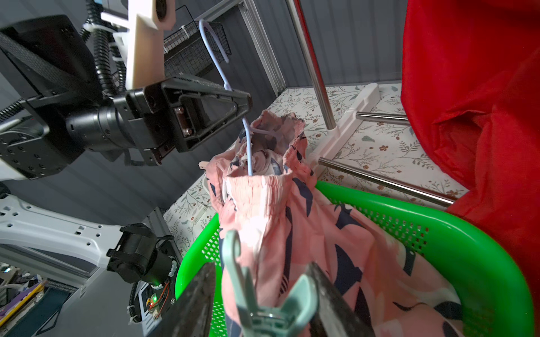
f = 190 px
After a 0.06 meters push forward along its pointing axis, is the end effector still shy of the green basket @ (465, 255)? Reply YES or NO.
YES
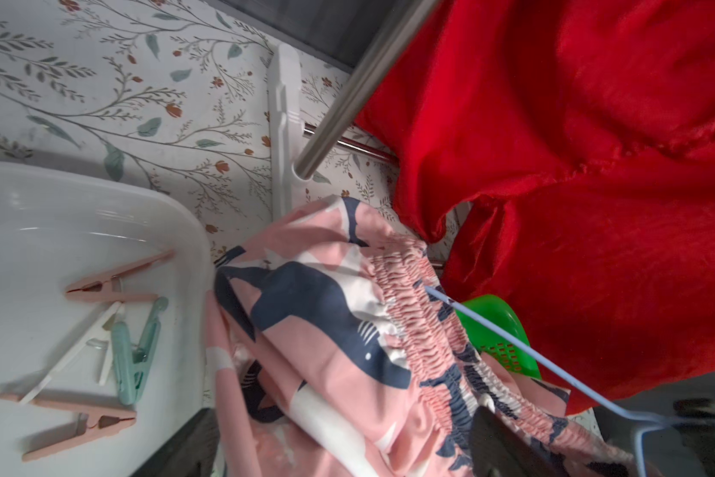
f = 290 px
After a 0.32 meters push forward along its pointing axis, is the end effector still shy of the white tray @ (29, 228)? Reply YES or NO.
NO
